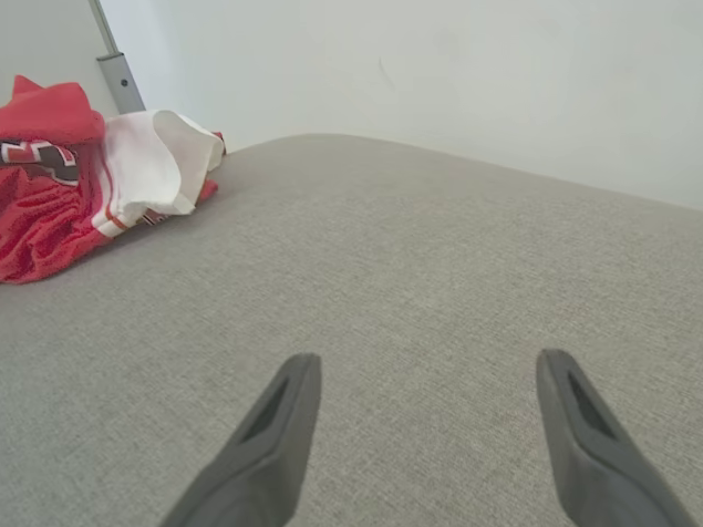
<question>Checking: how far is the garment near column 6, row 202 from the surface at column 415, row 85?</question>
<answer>44.6 centimetres</answer>
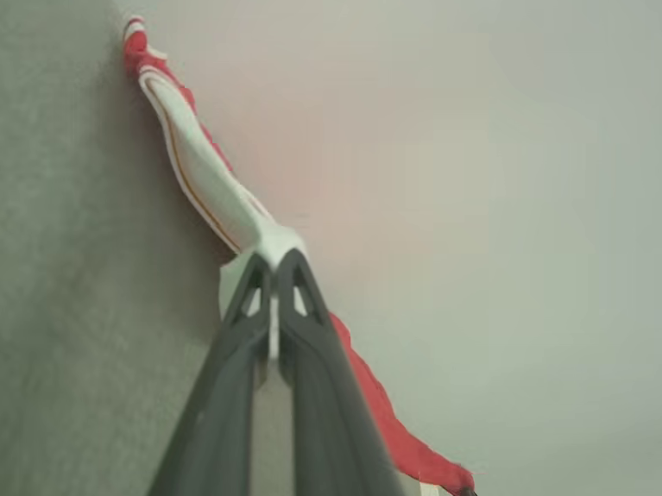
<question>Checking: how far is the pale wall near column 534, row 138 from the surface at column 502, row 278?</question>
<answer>19.1 centimetres</answer>
